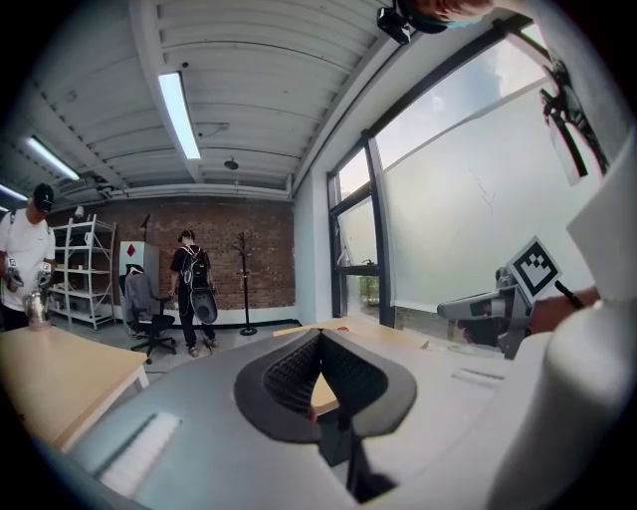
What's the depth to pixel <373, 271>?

That's 1.396 metres.

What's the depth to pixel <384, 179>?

That's 1.316 metres.

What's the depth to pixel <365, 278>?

That's 1.766 metres.

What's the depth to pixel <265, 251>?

That's 2.870 metres.

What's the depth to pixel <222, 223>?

That's 2.575 metres.

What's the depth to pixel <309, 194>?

That's 2.252 metres.

